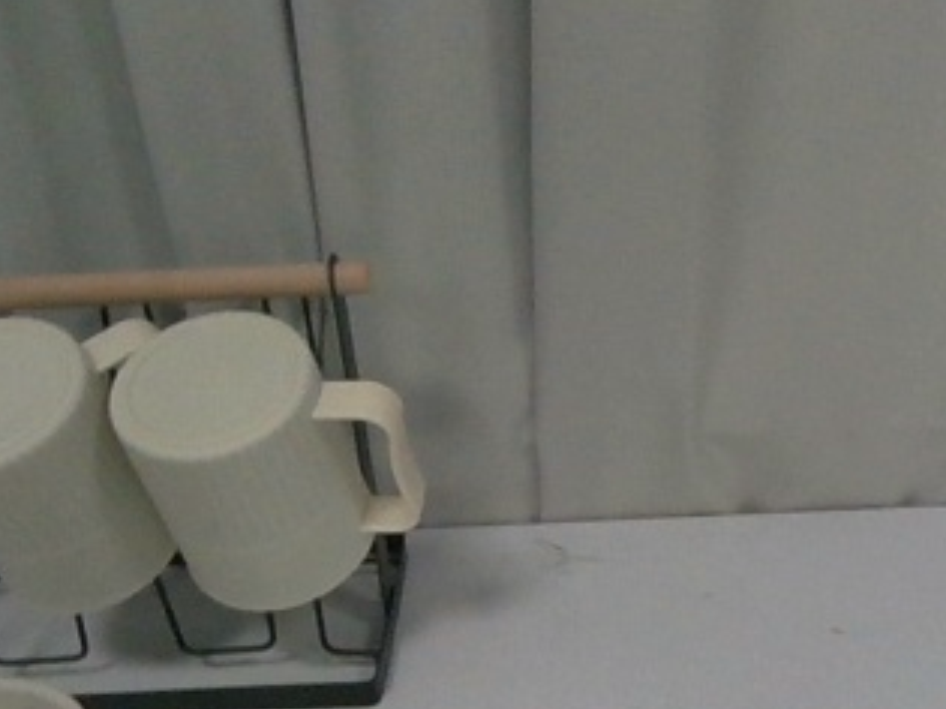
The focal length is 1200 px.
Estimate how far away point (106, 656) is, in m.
0.541
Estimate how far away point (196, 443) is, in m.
0.419
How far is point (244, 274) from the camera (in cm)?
48.4
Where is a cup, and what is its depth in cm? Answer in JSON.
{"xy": [232, 425], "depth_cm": 42.3}
